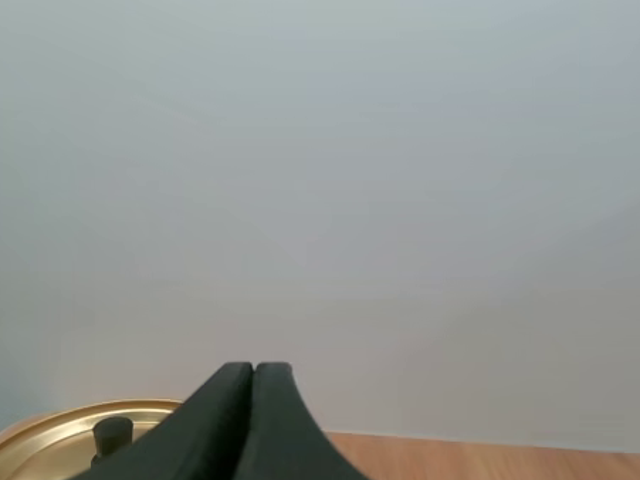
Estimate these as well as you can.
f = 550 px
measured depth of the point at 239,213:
18.7 inches
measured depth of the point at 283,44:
17.5 inches
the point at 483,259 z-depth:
18.1 inches
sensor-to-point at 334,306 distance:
19.0 inches
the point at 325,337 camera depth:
19.3 inches
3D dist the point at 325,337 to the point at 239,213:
5.2 inches
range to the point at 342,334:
19.2 inches
